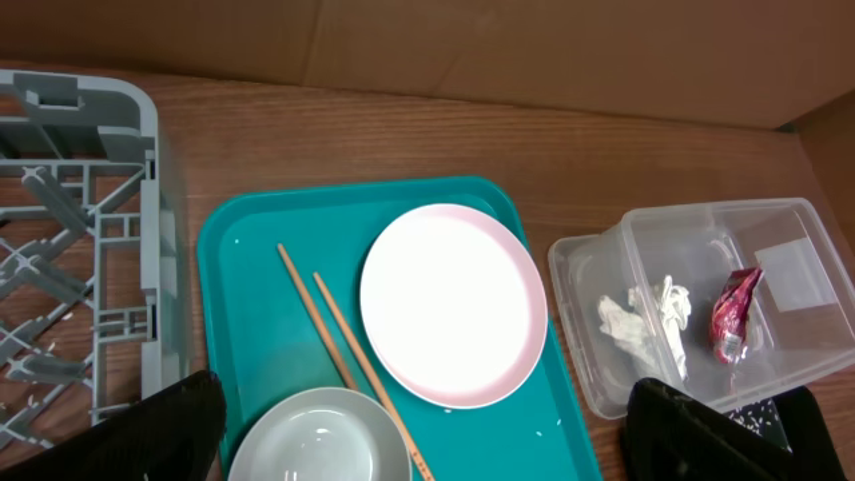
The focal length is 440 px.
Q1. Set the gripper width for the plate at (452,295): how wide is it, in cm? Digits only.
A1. 18.4

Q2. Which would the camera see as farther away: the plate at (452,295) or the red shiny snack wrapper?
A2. red shiny snack wrapper

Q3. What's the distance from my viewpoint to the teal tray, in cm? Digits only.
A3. 39.1

